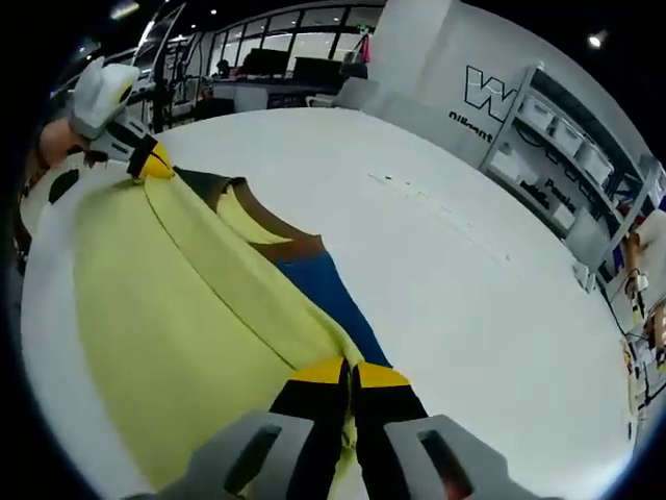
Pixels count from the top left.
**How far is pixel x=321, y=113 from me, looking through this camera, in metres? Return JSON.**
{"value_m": 0.602}

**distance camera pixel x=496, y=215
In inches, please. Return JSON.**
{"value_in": 15.5}

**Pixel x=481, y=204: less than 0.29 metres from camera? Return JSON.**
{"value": false}

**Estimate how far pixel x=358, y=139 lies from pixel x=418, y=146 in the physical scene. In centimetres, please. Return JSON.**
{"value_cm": 25.4}

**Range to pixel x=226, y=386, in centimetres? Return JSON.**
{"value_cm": 9.0}

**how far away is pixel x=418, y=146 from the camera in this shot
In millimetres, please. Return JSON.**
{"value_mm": 590}

